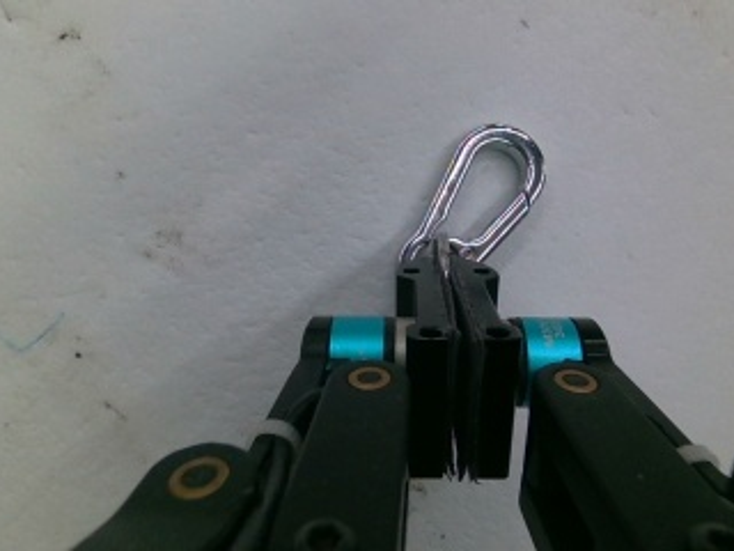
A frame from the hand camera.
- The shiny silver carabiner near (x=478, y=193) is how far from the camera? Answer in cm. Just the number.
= 12.2
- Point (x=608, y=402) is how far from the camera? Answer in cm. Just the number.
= 6.0
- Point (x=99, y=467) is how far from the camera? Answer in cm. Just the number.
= 11.6
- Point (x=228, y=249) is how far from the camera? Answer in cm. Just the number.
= 11.9
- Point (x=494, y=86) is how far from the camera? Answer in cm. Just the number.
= 12.3
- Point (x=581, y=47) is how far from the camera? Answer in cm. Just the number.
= 12.5
